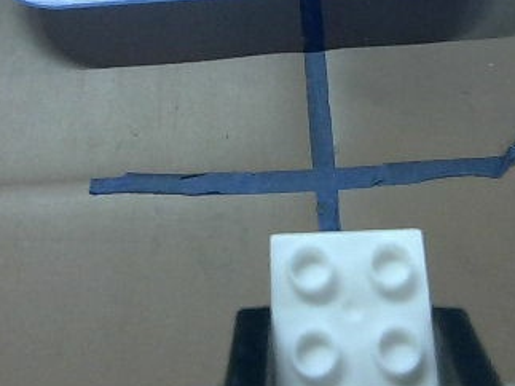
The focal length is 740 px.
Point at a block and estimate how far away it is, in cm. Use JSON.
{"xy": [351, 303], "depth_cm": 14.6}
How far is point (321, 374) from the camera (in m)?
0.14
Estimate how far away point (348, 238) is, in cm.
15.2
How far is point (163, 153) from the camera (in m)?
0.33
